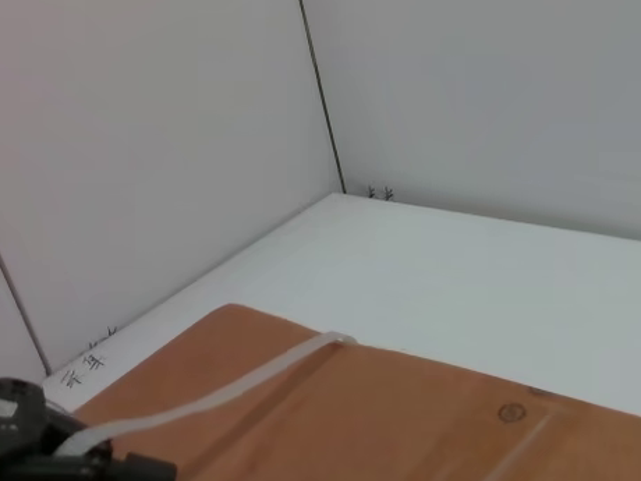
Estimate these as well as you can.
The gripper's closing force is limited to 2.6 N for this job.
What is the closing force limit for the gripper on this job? The closing force limit is 2.6 N.
What's the distance to the point at (427,459) from the camera position in centimetres? Return JSON. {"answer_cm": 54}
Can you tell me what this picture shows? A brown, flat-looking piece of material with a pale strip over it lies on a white surface bordered by light grey panels, with a dark gripper part at the lower left.
Can you tell how far the point at (314,21) is from the camera in centimetres? Return JSON. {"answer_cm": 92}
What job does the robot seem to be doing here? Possibly handling a pale strip; it's unclear
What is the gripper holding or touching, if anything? Apparently a pale, translucent strip
The point at (427,459) is how far from the point at (562,265) in centimetres? Return JSON. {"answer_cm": 27}
